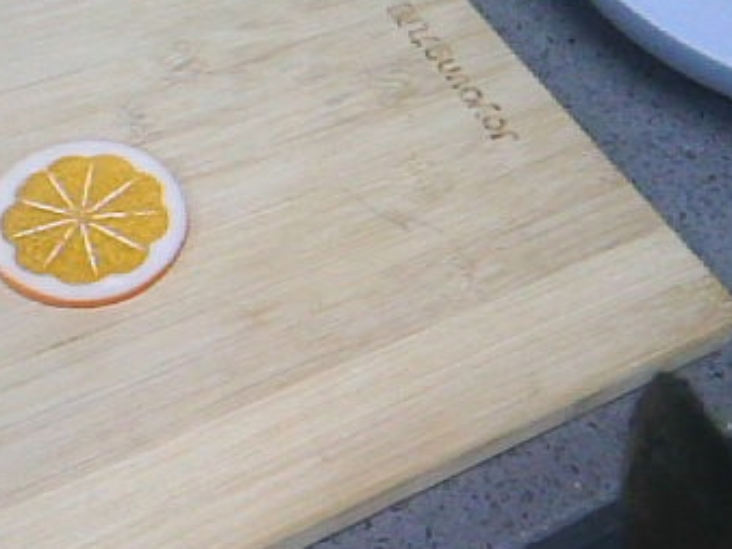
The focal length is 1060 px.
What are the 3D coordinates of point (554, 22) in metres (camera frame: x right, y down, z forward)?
(0.070, -0.093, 0.399)

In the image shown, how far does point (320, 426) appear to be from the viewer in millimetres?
274

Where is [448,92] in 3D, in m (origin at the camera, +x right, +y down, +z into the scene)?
(0.027, -0.059, 0.347)

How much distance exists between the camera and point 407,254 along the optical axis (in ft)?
1.011

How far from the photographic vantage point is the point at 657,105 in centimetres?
37.9

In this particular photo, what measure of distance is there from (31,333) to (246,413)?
6.1 centimetres

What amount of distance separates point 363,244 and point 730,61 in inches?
5.48

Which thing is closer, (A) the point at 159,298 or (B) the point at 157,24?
(A) the point at 159,298

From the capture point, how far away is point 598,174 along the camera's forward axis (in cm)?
33.3

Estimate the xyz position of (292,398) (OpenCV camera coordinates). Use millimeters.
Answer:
(-19, 32, 278)

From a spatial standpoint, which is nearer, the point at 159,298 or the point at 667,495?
the point at 667,495

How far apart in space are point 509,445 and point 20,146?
0.167 m

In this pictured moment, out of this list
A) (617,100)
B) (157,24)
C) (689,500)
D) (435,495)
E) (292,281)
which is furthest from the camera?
(617,100)

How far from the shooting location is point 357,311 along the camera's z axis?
11.63 inches

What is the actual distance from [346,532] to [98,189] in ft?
0.396

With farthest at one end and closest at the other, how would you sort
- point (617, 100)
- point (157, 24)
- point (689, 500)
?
1. point (617, 100)
2. point (157, 24)
3. point (689, 500)

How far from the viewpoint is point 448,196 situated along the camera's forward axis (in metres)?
0.322

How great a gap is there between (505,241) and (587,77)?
99mm

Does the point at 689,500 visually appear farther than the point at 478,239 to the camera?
No

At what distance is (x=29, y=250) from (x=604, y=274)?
163 millimetres

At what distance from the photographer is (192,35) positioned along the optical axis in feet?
1.152

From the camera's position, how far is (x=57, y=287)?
28.3 cm

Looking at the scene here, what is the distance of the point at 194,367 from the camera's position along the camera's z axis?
0.279 m
